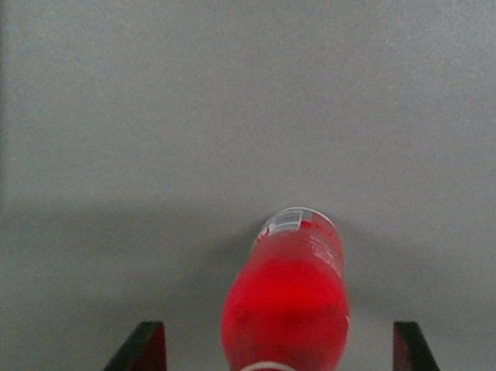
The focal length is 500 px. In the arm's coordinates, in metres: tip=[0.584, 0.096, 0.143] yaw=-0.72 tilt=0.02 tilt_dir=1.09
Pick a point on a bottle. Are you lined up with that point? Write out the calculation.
Bottle: pixel (279, 354)
Going straight down, the gripper lands at: (272, 339)
Gap right in the image ≈ 0.003 m
Gap up in the image ≈ -0.003 m
Image right, in the arm's axes = (cos(yaw), sin(yaw)) = (cos(-0.72), sin(-0.72)) = (0.752, -0.659)
Image up, in the arm's axes = (-sin(yaw), cos(yaw)) = (0.659, 0.752)
Move = gap right · image right + gap up · image up = 0.003 · (0.752, -0.659) + (-0.003) · (0.659, 0.752) = (0.000, -0.004) m
Goal = tip + move = (0.584, 0.096) + (0.000, -0.004) = (0.584, 0.092) m
Distance to move = √(0.000² + (-0.004)²) = 0.004 m
Lined up (within 0.02 m)? 0.004 < 0.02, so yes
